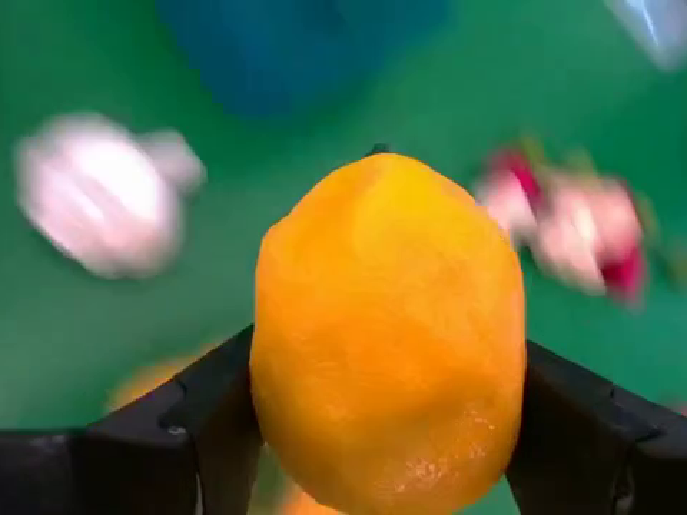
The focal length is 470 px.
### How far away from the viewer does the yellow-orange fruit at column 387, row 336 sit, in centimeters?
7

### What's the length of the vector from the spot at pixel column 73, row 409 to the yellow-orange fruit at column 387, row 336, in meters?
0.17

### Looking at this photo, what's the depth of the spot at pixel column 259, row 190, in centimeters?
25

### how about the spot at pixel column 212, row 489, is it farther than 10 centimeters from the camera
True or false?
false

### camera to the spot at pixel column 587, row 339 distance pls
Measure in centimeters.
34

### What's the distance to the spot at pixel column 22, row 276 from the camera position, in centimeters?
19

